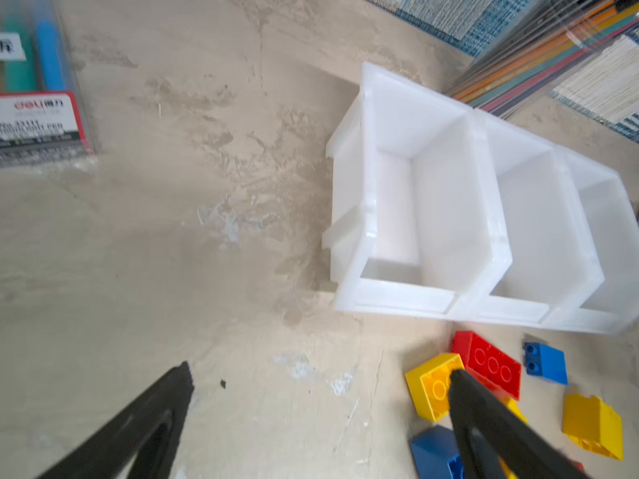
Project the centers of the yellow brick located at (593,428) and the long red lego located at (489,365) onto the image's horizontal axis. Which end of the resulting interval, right or left, comes from the long red lego located at (489,365)?
Left.

Would a gripper entering from the left border of the photo reach the yellow brick located at (593,428) sooner than one entering from the right border?
No.

